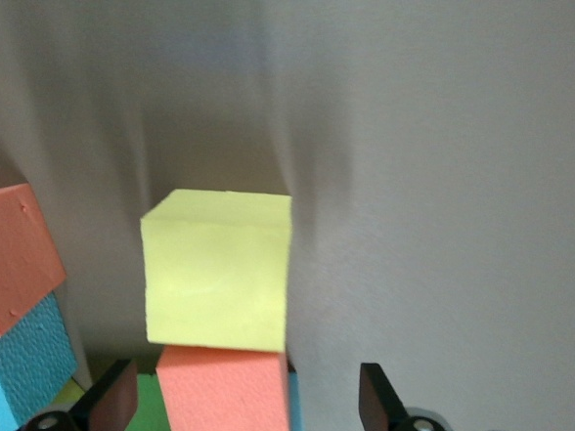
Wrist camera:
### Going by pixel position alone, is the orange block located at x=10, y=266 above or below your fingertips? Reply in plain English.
The orange block located at x=10, y=266 appears above the fingertips in the shot.

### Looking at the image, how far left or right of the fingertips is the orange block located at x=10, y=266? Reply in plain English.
The lateral move that lines the hand up with the orange block located at x=10, y=266 is 119 millimetres to the left.

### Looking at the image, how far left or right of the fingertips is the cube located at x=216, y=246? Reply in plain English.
The lateral move that lines the hand up with the cube located at x=216, y=246 is 13 millimetres to the left.

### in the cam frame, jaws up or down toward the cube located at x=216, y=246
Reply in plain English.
As shown by the wrist cam, the gripper reaches the cube located at x=216, y=246 in aim by moving up.

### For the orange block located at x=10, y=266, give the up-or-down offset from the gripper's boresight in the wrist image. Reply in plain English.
On the wrist cam picture, the orange block located at x=10, y=266 is away from where the fingers aim, vertically, by 47 millimetres up.

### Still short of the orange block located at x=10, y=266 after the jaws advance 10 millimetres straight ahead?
yes

